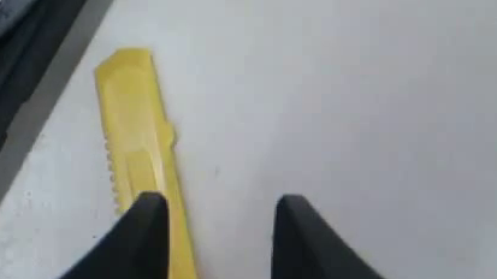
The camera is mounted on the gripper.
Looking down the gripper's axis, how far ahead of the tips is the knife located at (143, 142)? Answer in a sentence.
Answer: The axial distance from the jaws to the knife located at (143, 142) is 9.2 cm.
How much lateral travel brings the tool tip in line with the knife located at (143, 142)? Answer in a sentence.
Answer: The side offset from the fingertips to the knife located at (143, 142) works out to 2.2 cm left.
